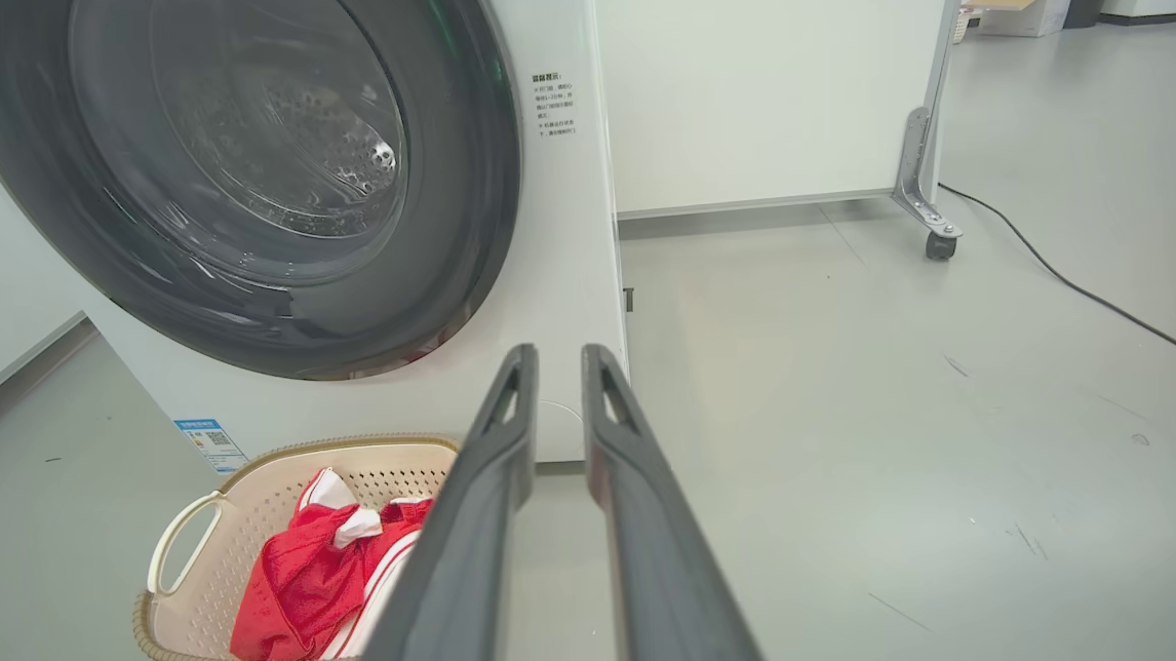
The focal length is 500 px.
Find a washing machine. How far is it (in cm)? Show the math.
Position in the image: (286, 122)
Edge pixels: (23, 210), (611, 190)
Size in the image = √((611 - 23)² + (210 - 190)²) = 588 px
Physical size ≈ 51.1 cm
Distance = focal length × physical size / size in the image = 500 × 51.1 / 588 = 43.5 cm
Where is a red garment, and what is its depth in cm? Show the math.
Position in the image: (309, 577)
Edge pixels: (276, 536), (363, 600)
Size in the image = √((363 - 276)² + (600 - 536)²) = 108 px
Physical size ≈ 10.0 cm
Distance = focal length × physical size / size in the image = 500 × 10.0 / 108 = 46.3 cm
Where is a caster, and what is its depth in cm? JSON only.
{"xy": [938, 248], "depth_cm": 85.6}
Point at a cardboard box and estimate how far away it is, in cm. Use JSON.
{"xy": [1025, 7], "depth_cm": 202.3}
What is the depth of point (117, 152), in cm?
43.2
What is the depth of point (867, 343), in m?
0.735
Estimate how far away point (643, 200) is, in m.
1.015
